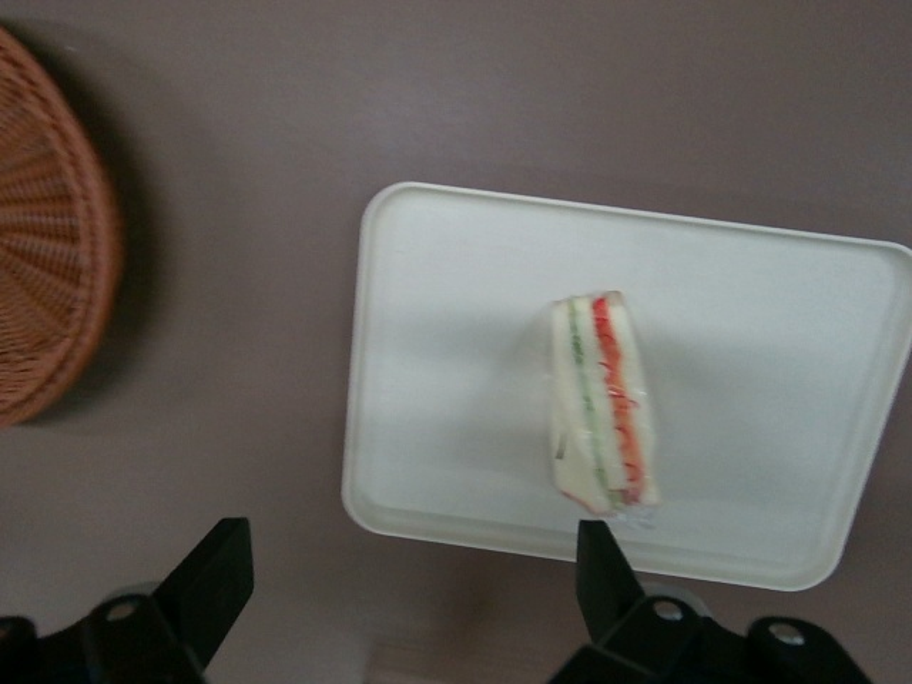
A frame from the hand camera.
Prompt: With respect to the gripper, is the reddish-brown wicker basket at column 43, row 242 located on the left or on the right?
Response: left

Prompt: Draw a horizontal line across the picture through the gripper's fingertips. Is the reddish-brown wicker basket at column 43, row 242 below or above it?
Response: above

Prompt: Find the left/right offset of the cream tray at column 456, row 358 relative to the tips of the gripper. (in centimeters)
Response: right 1.1

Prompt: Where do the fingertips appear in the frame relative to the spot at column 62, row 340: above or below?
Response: below

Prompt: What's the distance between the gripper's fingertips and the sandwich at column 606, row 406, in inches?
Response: 8.7

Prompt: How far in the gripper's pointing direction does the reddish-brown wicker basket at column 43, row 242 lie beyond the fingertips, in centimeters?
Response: 24.5

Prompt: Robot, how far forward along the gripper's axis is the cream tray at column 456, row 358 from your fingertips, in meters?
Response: 0.243

